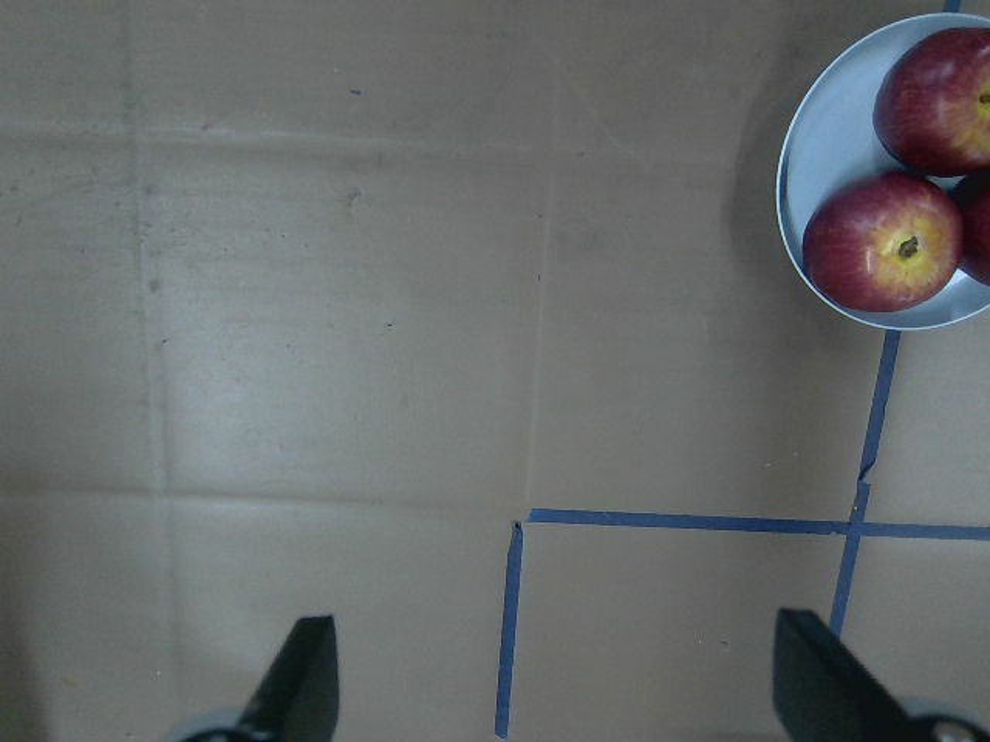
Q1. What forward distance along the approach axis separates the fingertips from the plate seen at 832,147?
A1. 29.0 cm

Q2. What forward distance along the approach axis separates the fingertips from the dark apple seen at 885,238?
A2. 23.7 cm

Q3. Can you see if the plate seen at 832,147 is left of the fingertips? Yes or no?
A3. no

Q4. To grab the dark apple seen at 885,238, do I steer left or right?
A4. right

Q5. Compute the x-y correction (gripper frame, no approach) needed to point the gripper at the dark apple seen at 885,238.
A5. right: 19.3 cm and up: 10.6 cm

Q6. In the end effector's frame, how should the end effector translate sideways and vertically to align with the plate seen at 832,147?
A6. right: 18.6 cm and up: 16.4 cm

